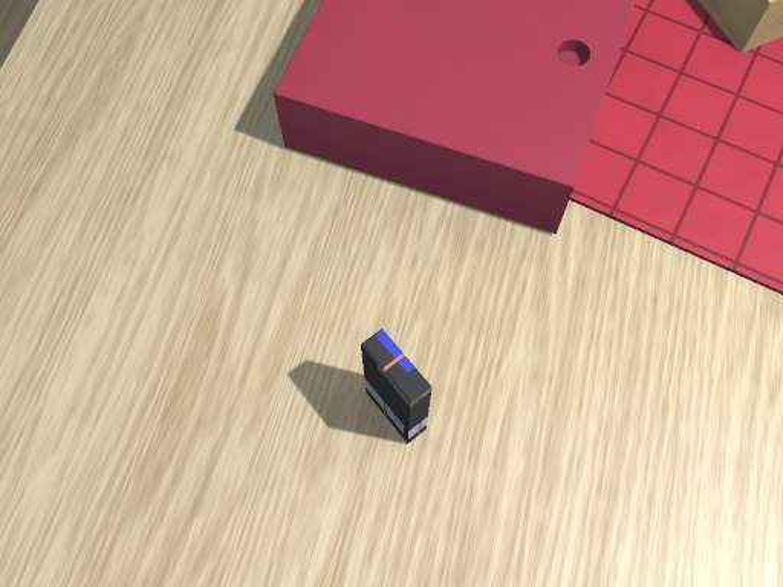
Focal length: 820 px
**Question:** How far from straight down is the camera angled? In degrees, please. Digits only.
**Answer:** 24

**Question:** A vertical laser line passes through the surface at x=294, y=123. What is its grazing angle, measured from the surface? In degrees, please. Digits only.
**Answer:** 0

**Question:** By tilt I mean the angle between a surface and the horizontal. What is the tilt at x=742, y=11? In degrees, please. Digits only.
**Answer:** 90

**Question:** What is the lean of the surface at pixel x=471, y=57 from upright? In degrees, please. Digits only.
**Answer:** 90

